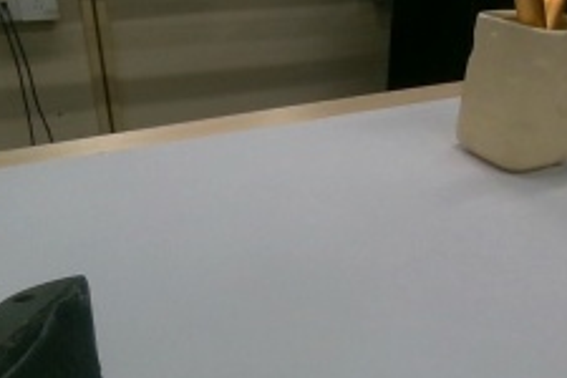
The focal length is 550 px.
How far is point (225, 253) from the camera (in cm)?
31.9
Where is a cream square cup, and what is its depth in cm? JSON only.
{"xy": [535, 66], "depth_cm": 38.6}
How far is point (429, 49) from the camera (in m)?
1.414
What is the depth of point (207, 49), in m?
1.552
